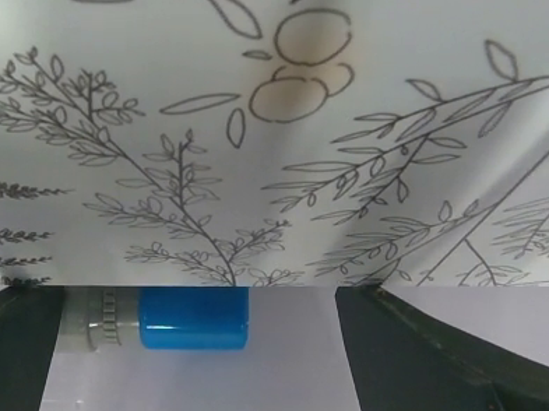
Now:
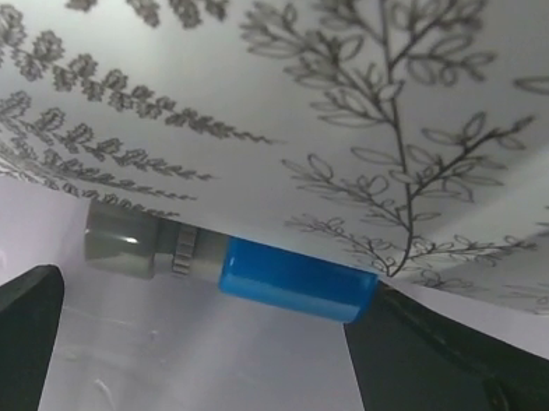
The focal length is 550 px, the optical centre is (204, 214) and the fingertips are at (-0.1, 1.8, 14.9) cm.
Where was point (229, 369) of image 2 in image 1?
out of view
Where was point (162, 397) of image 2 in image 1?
out of view
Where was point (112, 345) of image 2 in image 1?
out of view
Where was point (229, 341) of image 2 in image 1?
[144, 391]
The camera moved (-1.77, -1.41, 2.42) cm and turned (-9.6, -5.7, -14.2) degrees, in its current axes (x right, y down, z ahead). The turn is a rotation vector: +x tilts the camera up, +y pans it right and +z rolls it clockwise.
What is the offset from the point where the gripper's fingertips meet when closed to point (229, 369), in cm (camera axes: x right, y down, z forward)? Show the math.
In image 1: out of view, so can't triangulate
Depth ~ 14.6 cm
Right of the camera = (x - centre x) * depth / focal length = (229 - 204) * 14.6 / 550 = 0.7 cm
Down from the camera = (y - centre y) * depth / focal length = (369 - 214) * 14.6 / 550 = 4.1 cm
From the fingertips = (right, down, depth) - fingertips = (0.7, 4.1, 14.6) - (-0.1, 1.8, 14.9) = (0.8, 2.3, -0.3) cm
Between the fingers? maybe
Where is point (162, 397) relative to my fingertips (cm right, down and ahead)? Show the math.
In image 1: out of view, so can't triangulate
Depth ~ 14.4 cm
Right of the camera = (x - centre x) * depth / focal length = (162 - 204) * 14.4 / 550 = -1.1 cm
Down from the camera = (y - centre y) * depth / focal length = (397 - 214) * 14.4 / 550 = 4.8 cm
From the fingertips = (right, down, depth) - fingertips = (-1.1, 4.8, 14.4) - (-0.1, 1.8, 14.9) = (-1.0, 3.0, -0.5) cm
Between the fingers? maybe
